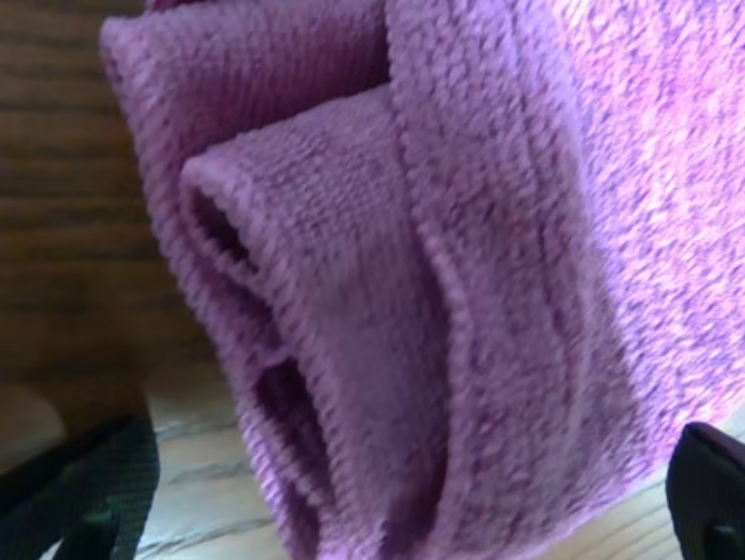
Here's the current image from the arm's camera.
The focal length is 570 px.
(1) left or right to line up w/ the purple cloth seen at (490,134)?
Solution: For the purple cloth seen at (490,134), it's right.
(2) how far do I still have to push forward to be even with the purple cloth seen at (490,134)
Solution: The purple cloth seen at (490,134) is 11 mm ahead.
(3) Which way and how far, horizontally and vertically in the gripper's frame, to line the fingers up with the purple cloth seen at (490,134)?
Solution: To line the gripper up with the purple cloth seen at (490,134) in its own frame, it should move 13 mm to the right and 51 mm up.
